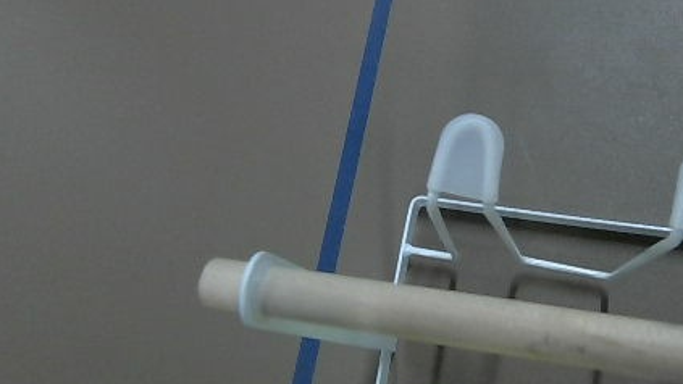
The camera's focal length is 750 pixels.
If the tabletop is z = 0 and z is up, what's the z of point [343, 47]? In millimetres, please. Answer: 0 mm
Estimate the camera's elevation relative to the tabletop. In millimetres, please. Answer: 359 mm
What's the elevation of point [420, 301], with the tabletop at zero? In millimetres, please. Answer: 173 mm
